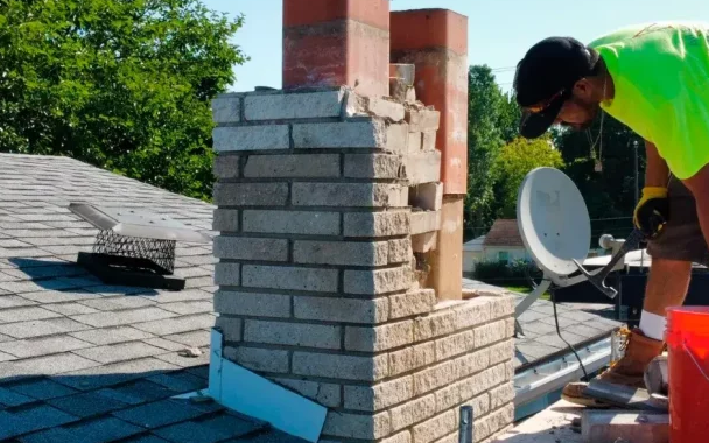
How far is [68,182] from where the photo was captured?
8748 mm

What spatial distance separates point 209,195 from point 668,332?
20.9 metres

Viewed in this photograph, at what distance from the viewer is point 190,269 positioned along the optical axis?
6477mm

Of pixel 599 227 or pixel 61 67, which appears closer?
pixel 61 67

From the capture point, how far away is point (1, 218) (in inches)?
263

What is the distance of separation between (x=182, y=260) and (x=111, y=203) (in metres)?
1.66

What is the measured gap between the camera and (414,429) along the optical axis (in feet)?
13.3

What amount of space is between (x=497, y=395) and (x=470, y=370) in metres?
0.43

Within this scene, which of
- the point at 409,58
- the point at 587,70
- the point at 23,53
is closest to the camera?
the point at 587,70

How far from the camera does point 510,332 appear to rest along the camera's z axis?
511 centimetres

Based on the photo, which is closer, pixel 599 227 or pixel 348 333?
pixel 348 333

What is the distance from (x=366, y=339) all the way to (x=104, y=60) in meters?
18.0

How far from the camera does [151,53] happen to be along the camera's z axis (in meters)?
22.7

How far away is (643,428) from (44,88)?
17.1 metres

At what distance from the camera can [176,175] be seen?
69.7ft

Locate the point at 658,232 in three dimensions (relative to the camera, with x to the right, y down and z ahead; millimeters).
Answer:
(1275, 47, 4364)

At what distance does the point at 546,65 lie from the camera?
353 cm

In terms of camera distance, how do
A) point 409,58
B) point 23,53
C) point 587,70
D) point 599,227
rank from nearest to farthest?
point 587,70 → point 409,58 → point 23,53 → point 599,227

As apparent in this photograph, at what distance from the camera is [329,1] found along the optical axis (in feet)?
12.7

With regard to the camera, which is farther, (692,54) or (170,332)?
(170,332)

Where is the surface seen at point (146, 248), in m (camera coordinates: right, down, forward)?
(-1.23, 0.16, 6.07)

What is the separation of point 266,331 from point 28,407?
906 mm

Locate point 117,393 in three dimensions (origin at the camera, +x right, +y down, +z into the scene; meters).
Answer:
(-0.89, 0.64, 3.83)
